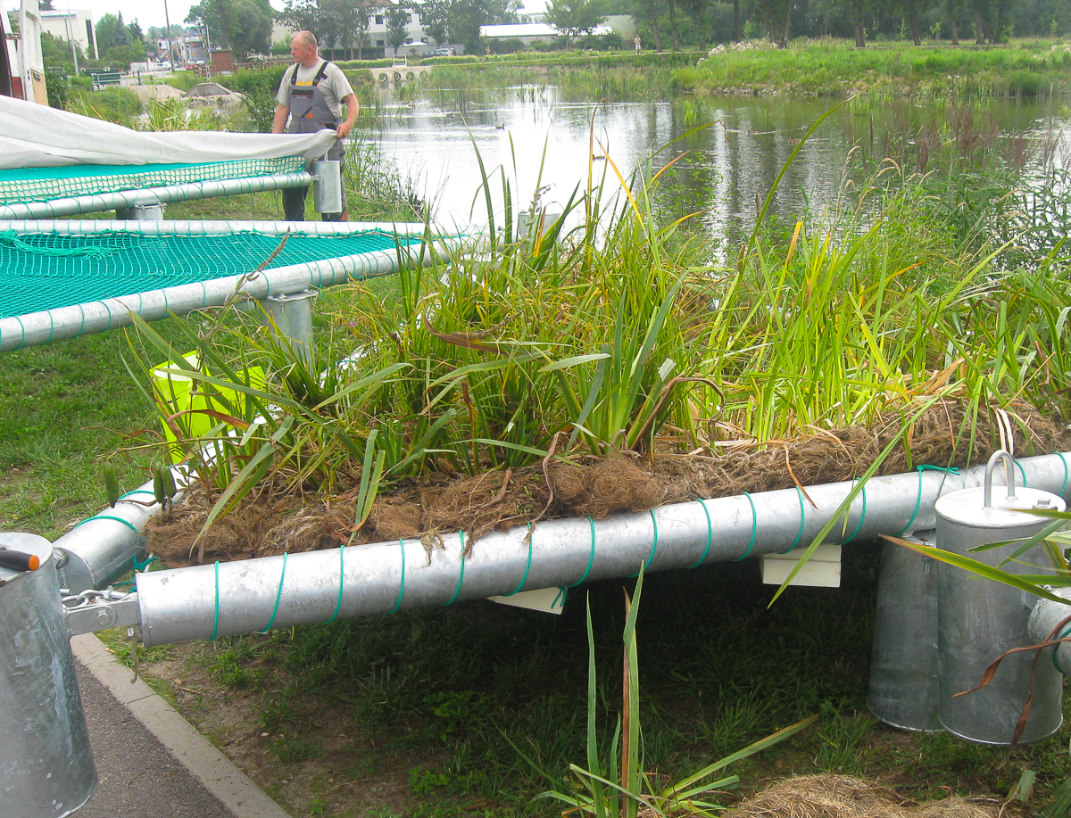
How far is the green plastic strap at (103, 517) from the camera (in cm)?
221.3
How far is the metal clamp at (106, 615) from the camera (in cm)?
184.9
